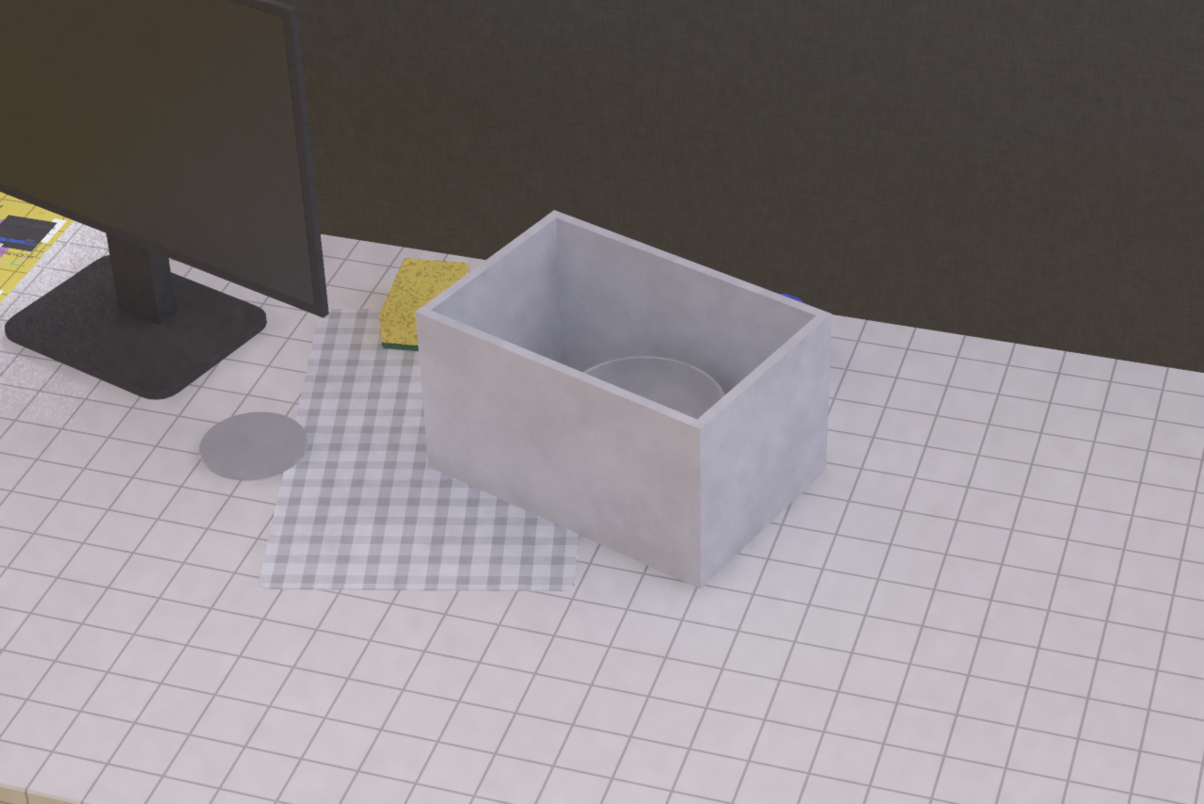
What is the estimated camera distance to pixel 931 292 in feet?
9.143

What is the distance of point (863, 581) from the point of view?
2172 millimetres

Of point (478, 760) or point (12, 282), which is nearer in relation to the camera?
point (478, 760)

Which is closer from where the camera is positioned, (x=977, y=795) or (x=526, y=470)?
(x=977, y=795)

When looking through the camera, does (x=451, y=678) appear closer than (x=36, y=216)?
Yes

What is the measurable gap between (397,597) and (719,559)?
276 mm

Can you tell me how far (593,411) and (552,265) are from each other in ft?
0.846

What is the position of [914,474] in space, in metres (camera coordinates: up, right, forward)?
(-0.065, 0.281, 2.289)

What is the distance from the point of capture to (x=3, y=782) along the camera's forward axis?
2.002 meters

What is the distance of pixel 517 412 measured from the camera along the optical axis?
2.196 meters

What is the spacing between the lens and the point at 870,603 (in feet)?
7.047

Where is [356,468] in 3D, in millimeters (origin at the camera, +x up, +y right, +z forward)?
(-60, -223, 2313)

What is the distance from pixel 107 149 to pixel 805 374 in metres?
0.697

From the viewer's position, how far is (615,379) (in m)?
2.302

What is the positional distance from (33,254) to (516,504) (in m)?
1.742

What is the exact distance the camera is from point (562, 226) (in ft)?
7.643

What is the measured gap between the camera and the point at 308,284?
2.309 meters

